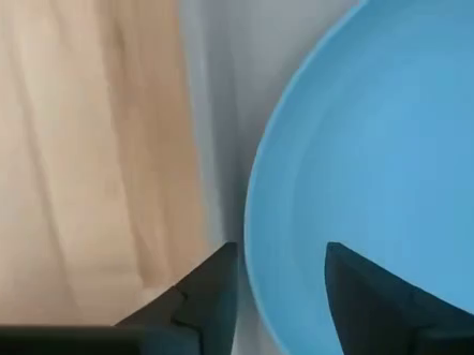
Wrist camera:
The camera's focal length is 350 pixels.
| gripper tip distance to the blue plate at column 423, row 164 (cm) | 11.5 |
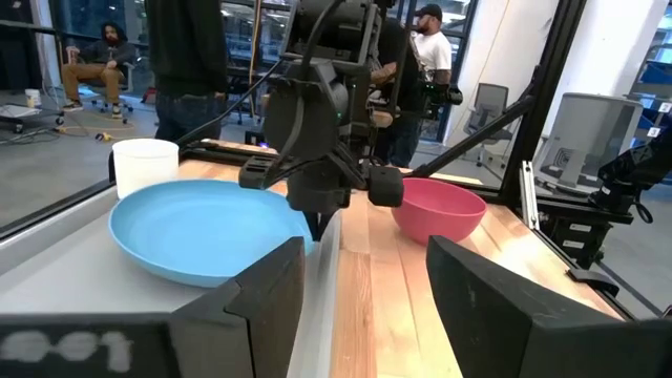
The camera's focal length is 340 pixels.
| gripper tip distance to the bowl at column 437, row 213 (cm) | 37.9 |
